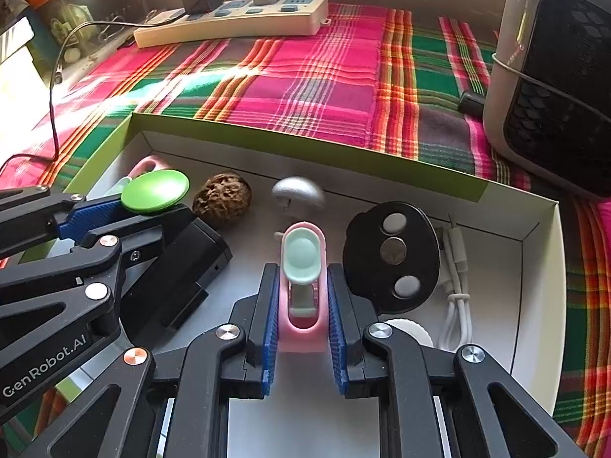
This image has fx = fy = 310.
Judging by the image, how wide do you think the pink clip @ x=302, y=327 is (cm)? Use a full sentence. The true width of the pink clip @ x=302, y=327 is 1.7 cm.
how far away is the green knob @ x=152, y=192 from the pink clip @ x=302, y=327
[cm] Use a full sentence. The distance from the pink clip @ x=302, y=327 to the green knob @ x=152, y=192 is 8.6 cm.
